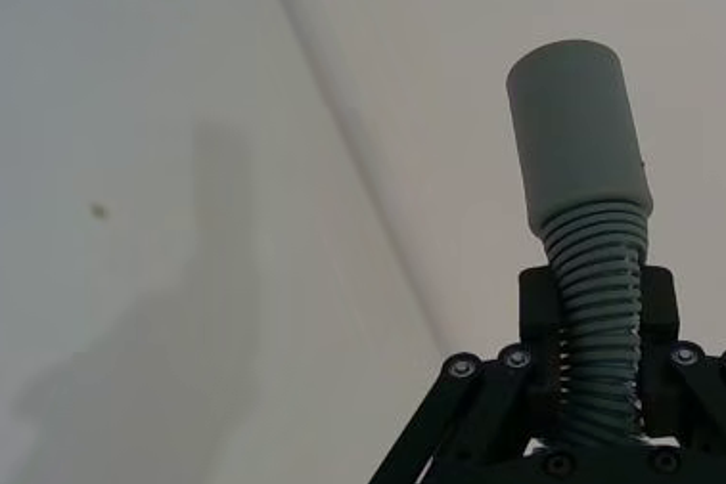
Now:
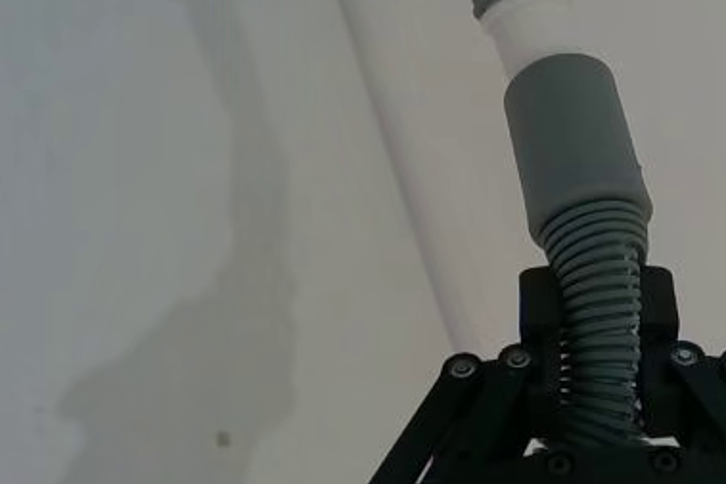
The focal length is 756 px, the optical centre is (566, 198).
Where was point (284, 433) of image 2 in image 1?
[184, 219]
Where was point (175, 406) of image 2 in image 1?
[58, 193]
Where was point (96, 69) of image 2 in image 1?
out of view
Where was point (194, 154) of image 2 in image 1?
out of view
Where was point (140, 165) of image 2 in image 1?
out of view
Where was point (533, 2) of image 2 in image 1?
out of view
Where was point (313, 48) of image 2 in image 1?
out of view
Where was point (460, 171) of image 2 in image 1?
out of view
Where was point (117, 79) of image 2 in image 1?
out of view
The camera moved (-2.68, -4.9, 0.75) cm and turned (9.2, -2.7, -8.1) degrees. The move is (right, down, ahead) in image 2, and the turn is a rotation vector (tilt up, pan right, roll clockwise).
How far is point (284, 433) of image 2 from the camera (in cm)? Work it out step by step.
Same point in image 1: (184, 219)
Lens distortion: small
Corrected for the turn = (184, 219) rotated by (-9.2, 2.7, 8.1) degrees = (216, 288)
Disparity in y = 288 - 433 = -145 px
Pixels from centre = 288 - 198 = 90 px
Depth = (focal length * move down - pixels from centre * move ahead) / disparity = (756 * (-4.9) - 90 * 0.75) / (-145) = (-3704.4 - 67.5) / (-145) = -3771.9 / (-145) = 26.0 cm
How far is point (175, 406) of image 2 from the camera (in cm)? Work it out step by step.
Same point in image 1: (58, 193)
Lens distortion: too large to triangulate
Depth: about 22.6 cm
